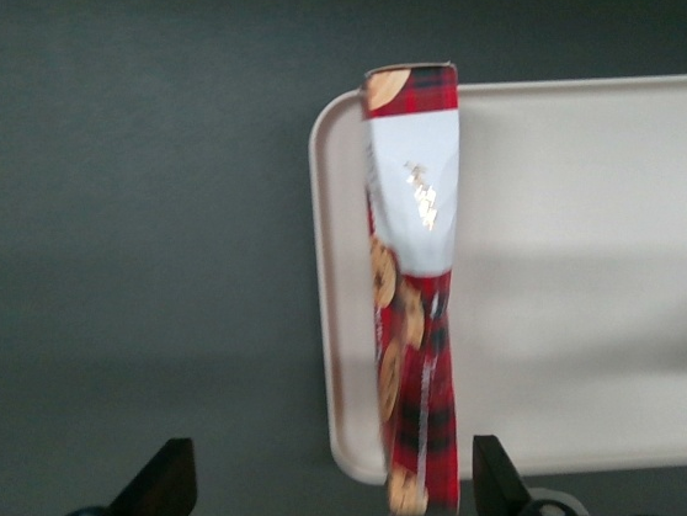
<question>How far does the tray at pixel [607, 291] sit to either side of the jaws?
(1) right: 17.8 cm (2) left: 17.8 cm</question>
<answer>(1) right: 17.8 cm</answer>
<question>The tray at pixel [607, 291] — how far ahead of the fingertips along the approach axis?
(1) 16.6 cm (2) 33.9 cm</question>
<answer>(1) 16.6 cm</answer>
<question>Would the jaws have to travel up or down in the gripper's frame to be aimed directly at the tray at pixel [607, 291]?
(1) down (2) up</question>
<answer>(2) up</answer>
